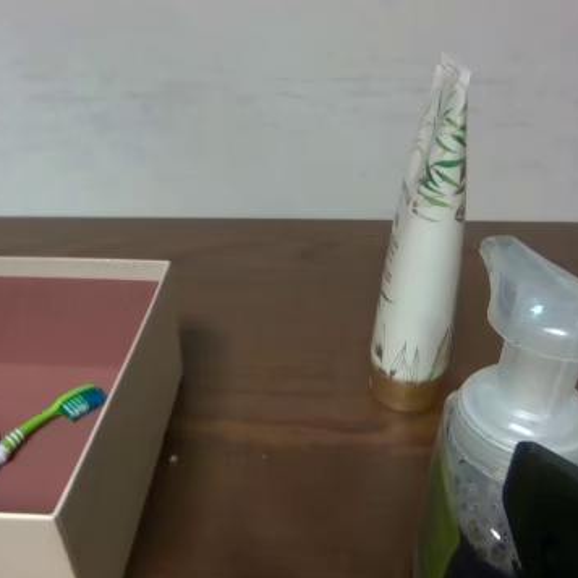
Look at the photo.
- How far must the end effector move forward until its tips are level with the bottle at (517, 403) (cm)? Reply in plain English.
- The forward offset of the bottle at (517, 403) from the gripper's fingertips along the approach axis is 6.0 centimeters.
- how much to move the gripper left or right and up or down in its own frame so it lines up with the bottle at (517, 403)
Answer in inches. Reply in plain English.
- The sideways and vertical offset from the gripper's axis to the bottle at (517, 403) is 3.3 inches right and 1.1 inches down.
